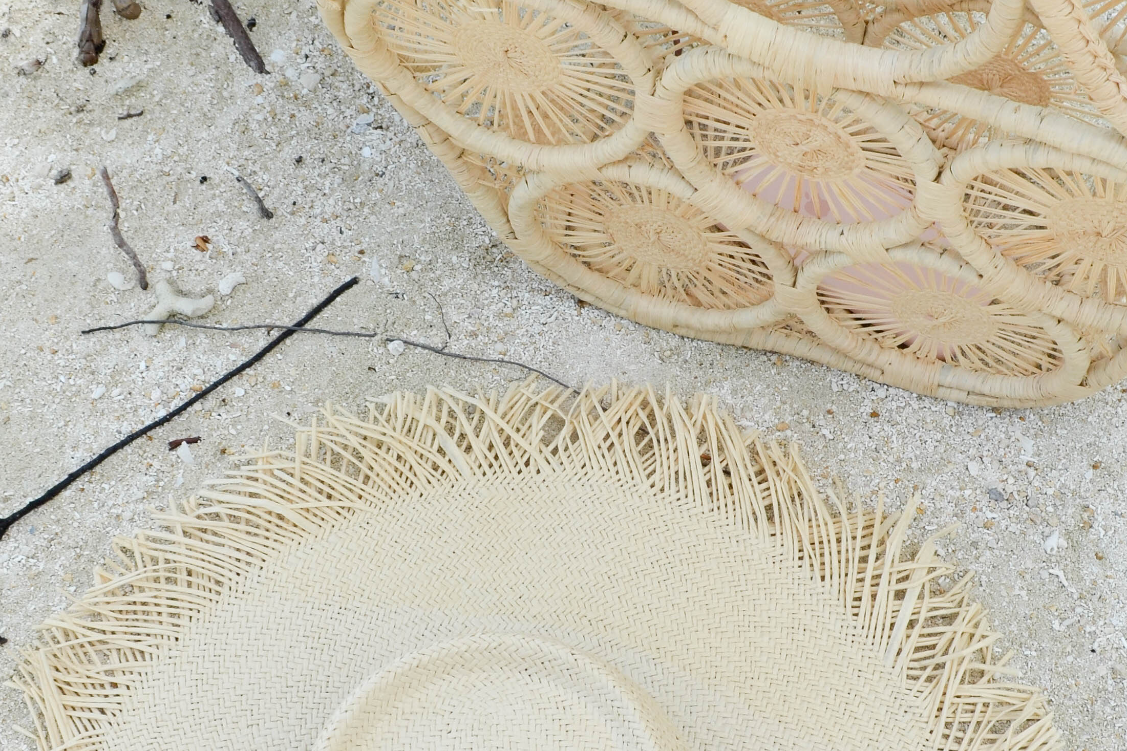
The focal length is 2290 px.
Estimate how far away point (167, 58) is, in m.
1.295
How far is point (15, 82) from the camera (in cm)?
128.5
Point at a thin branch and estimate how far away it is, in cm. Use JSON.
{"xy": [316, 335], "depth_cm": 118.1}
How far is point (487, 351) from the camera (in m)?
1.166
